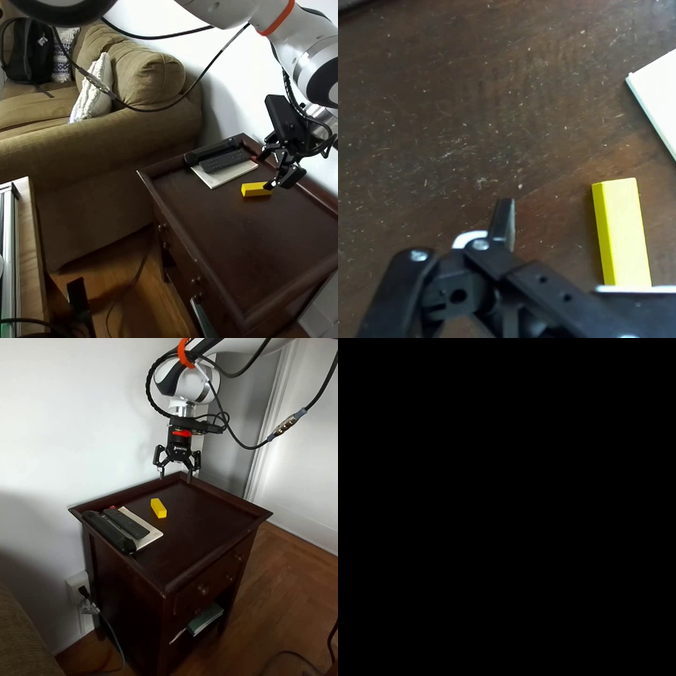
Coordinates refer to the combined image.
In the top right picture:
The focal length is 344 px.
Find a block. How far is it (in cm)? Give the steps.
Pixel: (624, 210)
Edge pixels: (597, 237), (644, 231)
Apparent size = √((644 - 597)² + (237 - 231)²) = 47 px
Physical size ≈ 3.5 cm
Distance from the camera = focal length × physical size / apparent size = 344 × 3.5 / 47 = 25.6 cm
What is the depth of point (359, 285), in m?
0.24
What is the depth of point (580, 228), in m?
0.27
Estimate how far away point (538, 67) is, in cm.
28.0
